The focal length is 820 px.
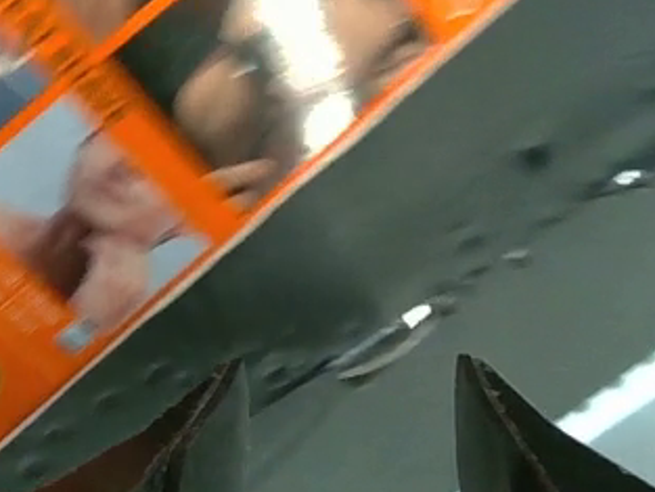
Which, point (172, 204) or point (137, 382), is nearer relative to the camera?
point (172, 204)

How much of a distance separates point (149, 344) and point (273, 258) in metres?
0.03

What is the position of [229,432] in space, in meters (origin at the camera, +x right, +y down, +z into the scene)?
(-0.016, 0.030, 0.133)

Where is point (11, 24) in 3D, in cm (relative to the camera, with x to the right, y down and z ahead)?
(-3.9, -2.8, 10.5)

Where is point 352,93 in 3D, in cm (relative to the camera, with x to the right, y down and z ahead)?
(0.4, -2.3, 12.4)

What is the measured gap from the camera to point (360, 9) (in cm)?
12.0

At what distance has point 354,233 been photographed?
0.16 metres

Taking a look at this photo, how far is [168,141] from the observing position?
11.7 centimetres

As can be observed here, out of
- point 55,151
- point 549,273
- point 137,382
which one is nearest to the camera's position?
point 55,151

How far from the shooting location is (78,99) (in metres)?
0.11

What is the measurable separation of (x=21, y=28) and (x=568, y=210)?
117 mm

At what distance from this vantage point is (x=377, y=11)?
0.398 ft

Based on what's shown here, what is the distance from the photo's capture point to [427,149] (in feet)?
0.52

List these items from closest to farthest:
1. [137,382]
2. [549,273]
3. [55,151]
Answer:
[55,151] < [137,382] < [549,273]

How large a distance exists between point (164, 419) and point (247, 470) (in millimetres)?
60

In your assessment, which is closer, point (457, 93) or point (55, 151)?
point (55, 151)

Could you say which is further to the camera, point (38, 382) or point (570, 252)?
point (570, 252)

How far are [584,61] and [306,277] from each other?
7.1 centimetres

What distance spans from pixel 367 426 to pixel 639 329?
7.4 cm

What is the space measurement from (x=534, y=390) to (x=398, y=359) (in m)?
0.04

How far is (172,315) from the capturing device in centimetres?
15.2

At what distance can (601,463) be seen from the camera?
94mm

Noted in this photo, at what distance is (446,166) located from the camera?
16.2 centimetres
